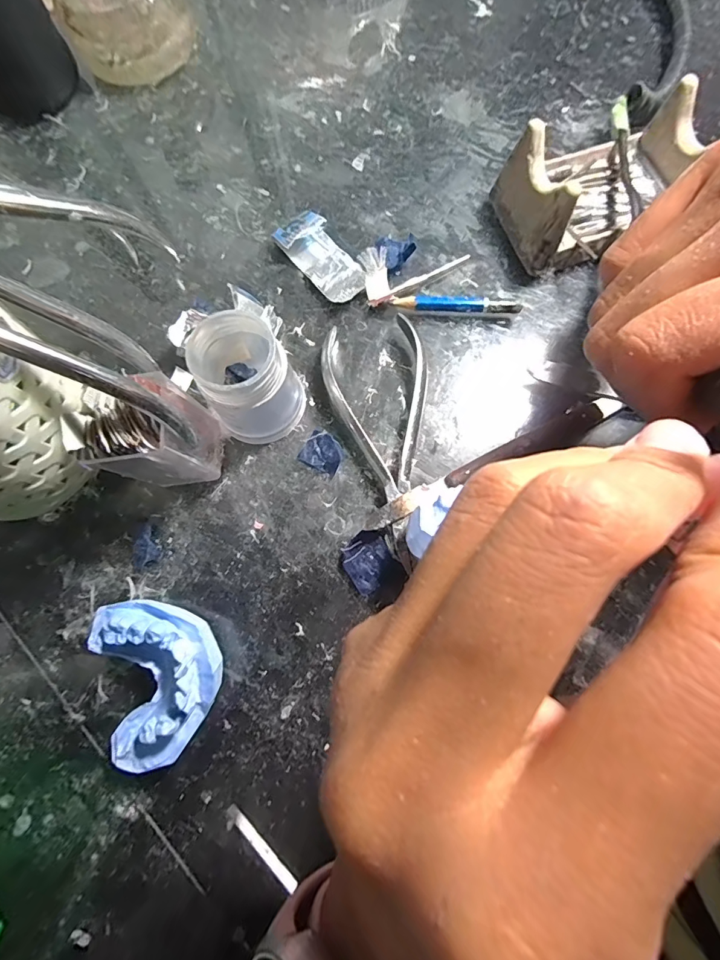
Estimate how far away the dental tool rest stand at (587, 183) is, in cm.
22.5
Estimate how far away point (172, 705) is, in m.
0.157
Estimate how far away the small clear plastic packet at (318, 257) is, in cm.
23.6
